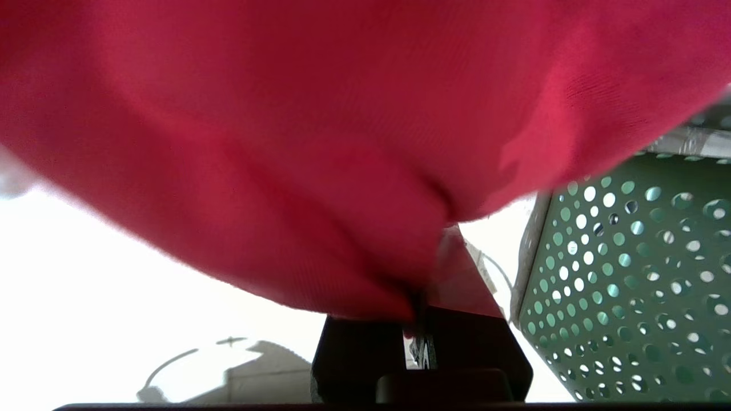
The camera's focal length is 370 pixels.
Measured from the camera, pixel 673,370 is 34.7 centimeters away.
The distance from the camera to pixel 84,309 is 40.7 centimeters.
Looking at pixel 679,196 and pixel 622,192, the one further back is pixel 622,192.
From where the picture was taken, pixel 237,381 is about 48.5 centimeters away.
